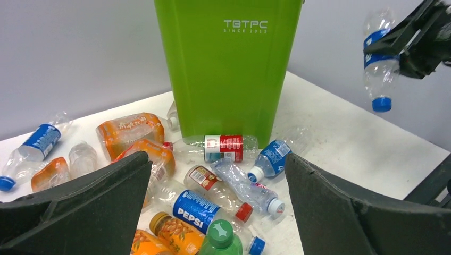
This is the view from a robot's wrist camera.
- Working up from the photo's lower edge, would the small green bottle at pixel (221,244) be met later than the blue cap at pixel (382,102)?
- no
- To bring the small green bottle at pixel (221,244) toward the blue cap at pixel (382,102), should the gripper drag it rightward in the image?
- yes
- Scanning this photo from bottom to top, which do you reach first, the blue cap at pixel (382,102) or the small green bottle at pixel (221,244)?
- the small green bottle
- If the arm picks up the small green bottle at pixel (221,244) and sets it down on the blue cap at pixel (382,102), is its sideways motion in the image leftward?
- no
